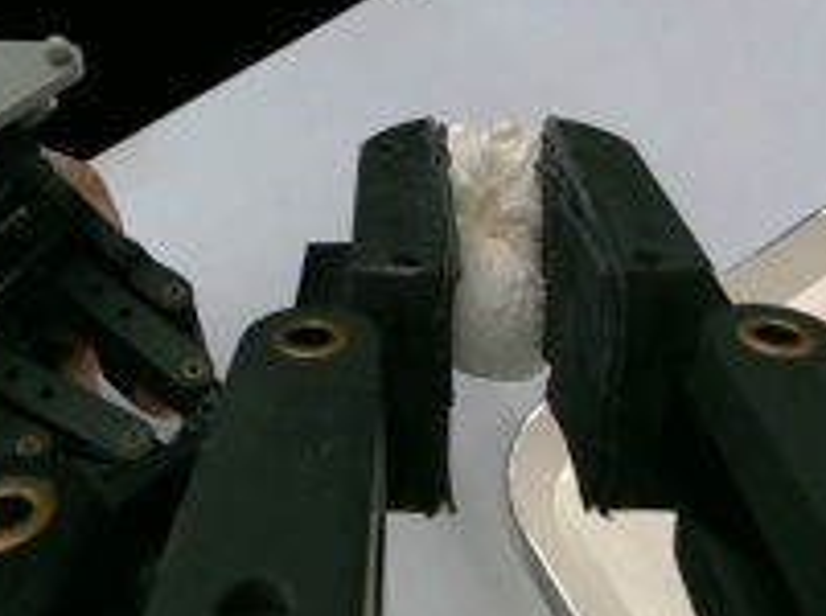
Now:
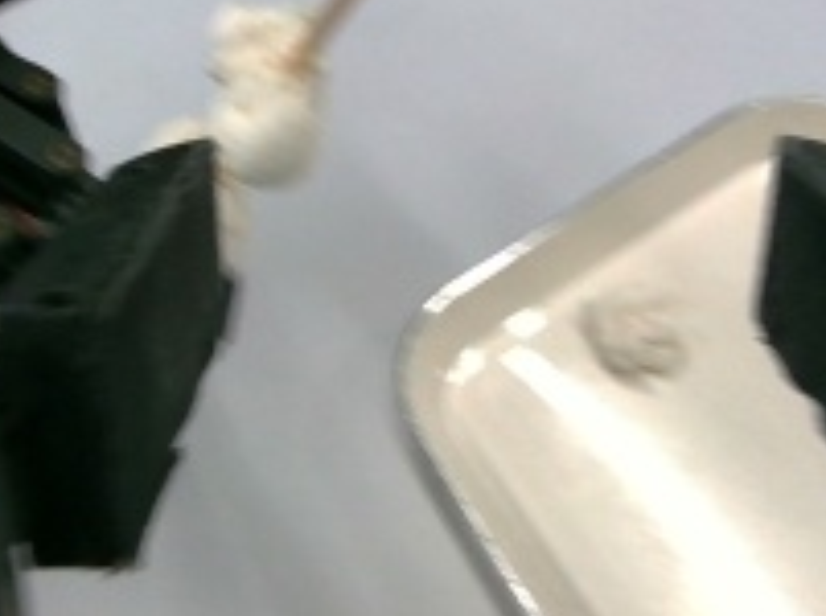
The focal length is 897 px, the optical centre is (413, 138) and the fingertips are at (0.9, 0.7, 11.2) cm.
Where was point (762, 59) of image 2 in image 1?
out of view
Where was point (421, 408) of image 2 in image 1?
[522, 508]
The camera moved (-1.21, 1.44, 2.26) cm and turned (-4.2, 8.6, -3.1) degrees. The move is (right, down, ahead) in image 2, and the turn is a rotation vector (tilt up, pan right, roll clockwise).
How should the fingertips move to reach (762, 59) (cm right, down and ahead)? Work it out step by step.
In image 1: out of view, so can't triangulate
Estimated depth ≈ 29.5 cm
Right of the camera = (x − centre x) × depth / focal length = (762 − 413) × 29.5 / 897 = 11.5 cm
Down from the camera = (y − centre y) × depth / focal length = (59 − 138) × 29.5 / 897 = -2.6 cm
From the fingertips = (right, down, depth) − fingertips = (11.5, -2.6, 29.5) − (0.9, 0.7, 11.2) = (10.6, -3.3, 18.3) cm
Between the fingers? no
